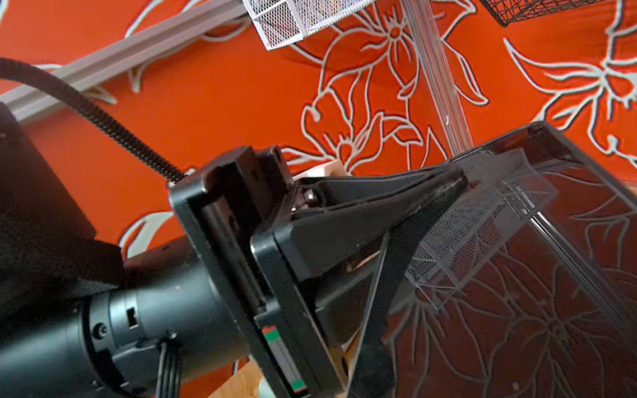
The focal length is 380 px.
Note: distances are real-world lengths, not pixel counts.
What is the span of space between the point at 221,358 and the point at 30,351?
0.072 metres

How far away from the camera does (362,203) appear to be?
0.503 feet

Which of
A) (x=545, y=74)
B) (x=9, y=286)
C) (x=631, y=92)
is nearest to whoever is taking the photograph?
(x=9, y=286)

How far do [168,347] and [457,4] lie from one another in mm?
650

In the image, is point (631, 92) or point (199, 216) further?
point (631, 92)

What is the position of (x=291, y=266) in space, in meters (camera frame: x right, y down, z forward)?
(-0.009, 0.025, 0.151)

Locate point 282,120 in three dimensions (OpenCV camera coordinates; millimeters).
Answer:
(-54, -120, 630)

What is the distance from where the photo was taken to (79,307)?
17.8cm

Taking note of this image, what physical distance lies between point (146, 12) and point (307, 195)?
47.4cm

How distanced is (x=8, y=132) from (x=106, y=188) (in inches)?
16.09

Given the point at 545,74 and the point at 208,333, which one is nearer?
the point at 208,333

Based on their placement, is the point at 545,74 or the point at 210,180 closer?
the point at 210,180

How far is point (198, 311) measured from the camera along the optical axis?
0.168 meters

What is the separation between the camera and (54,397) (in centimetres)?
17.5

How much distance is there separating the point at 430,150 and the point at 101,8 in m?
0.571

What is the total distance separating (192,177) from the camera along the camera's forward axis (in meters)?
0.150

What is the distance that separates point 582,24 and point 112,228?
68.2 centimetres

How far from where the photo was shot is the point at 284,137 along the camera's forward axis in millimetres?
636

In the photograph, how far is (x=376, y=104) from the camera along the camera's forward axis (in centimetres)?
69.4

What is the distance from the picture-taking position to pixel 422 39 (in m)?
0.694

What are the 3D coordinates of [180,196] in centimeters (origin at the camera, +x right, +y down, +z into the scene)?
(-4.8, -0.1, 14.4)

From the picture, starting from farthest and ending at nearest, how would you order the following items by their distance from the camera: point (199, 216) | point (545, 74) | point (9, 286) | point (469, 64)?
1. point (469, 64)
2. point (545, 74)
3. point (9, 286)
4. point (199, 216)

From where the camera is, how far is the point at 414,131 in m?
0.738
